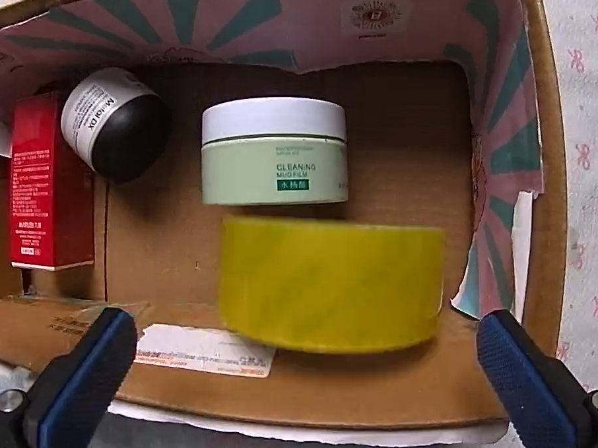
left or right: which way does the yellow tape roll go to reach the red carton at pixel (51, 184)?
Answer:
left
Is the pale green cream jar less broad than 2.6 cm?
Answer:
no
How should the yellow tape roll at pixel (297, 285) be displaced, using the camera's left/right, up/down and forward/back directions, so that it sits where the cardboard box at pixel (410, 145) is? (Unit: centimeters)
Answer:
right: 6.0; up: 5.9; forward: 7.5
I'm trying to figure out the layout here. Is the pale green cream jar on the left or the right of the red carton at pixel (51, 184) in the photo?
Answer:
right
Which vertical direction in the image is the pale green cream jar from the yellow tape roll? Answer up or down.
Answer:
up
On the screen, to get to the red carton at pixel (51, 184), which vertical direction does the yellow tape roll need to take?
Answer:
up
